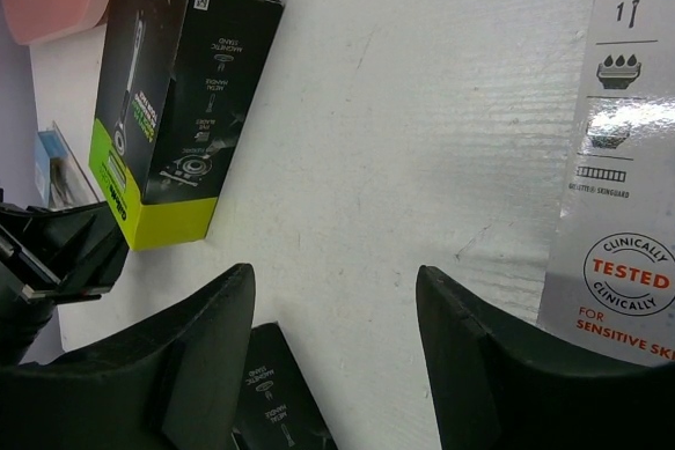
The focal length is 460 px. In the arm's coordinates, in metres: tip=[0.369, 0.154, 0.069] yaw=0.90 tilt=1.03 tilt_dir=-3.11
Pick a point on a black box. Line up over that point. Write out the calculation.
Black box: at (192, 27)
Going straight down, the gripper lands at: (440, 238)
Error right in the picture ≈ -0.114 m
Error up in the picture ≈ 0.096 m
Picture right, in the arm's axes = (cos(yaw), sin(yaw)) = (cos(0.90), sin(0.90)) = (0.622, 0.783)
Picture up, in the arm's axes = (-sin(yaw), cos(yaw)) = (-0.783, 0.622)
Move = error right · picture right + error up · picture up = -0.114 · (0.622, 0.783) + 0.096 · (-0.783, 0.622) = (-0.146, -0.030) m
Target = tip + move = (0.369, 0.154) + (-0.146, -0.030) = (0.223, 0.124) m
Distance to move = √((-0.146)² + (-0.030)²) = 0.149 m
Lined up before moving (within 0.02 m)? 0.149 ≥ 0.02, so no
